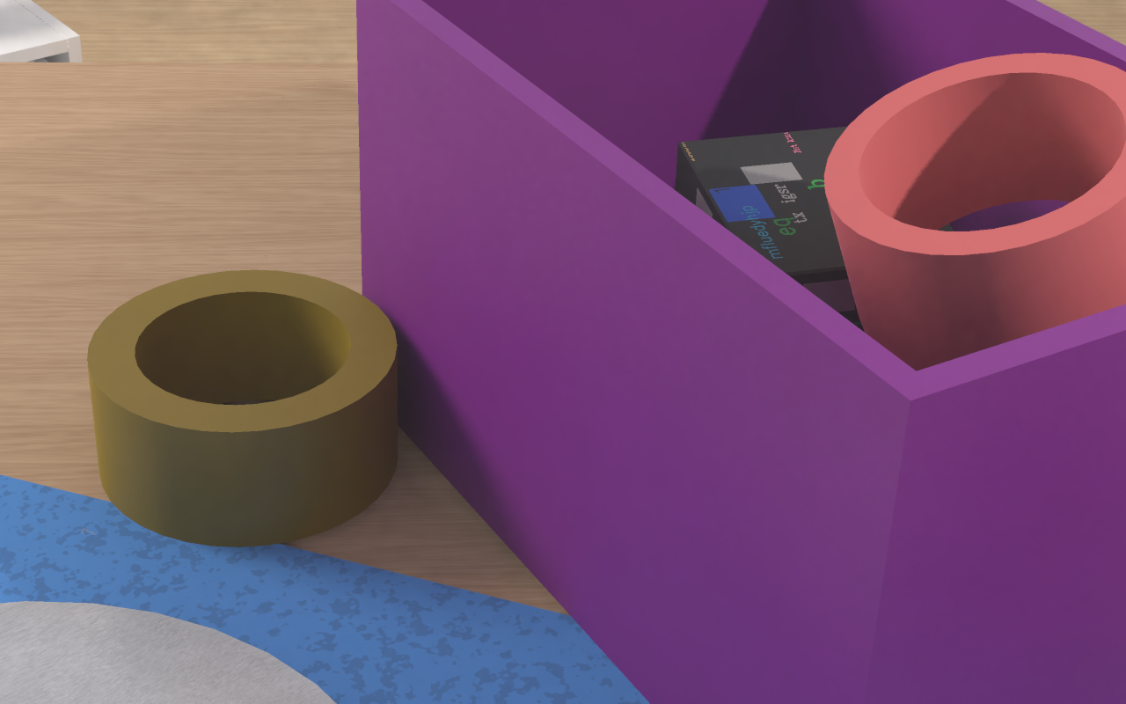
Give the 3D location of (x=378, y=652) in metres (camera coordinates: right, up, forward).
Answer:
(-0.060, -0.097, 0.645)

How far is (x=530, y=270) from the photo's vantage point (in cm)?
62.6

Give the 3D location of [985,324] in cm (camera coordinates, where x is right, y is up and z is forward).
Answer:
(11.7, 0.8, 55.3)

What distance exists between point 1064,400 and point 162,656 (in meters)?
0.28

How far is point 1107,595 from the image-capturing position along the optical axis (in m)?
0.56

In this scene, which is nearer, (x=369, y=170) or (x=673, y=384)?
(x=673, y=384)

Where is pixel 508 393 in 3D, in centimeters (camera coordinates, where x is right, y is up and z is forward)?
(-1.8, -1.4, 66.3)

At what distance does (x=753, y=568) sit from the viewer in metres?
0.55

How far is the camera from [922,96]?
60.2 centimetres

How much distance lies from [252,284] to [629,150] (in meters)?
0.15

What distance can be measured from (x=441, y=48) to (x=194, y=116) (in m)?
0.37

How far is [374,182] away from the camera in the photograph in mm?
717

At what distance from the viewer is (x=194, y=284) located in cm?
74.4

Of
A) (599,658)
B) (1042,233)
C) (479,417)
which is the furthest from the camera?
(479,417)

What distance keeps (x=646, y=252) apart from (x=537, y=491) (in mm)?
130

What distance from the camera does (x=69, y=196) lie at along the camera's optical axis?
0.91 metres

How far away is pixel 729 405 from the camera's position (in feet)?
1.78

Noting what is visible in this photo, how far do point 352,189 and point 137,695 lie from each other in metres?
0.36

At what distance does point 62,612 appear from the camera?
0.62 metres

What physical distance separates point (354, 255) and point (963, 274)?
382 millimetres

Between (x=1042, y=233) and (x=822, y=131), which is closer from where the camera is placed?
(x=1042, y=233)

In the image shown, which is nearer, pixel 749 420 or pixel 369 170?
pixel 749 420

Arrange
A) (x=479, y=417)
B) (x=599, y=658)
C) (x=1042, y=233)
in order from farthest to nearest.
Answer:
(x=479, y=417), (x=599, y=658), (x=1042, y=233)
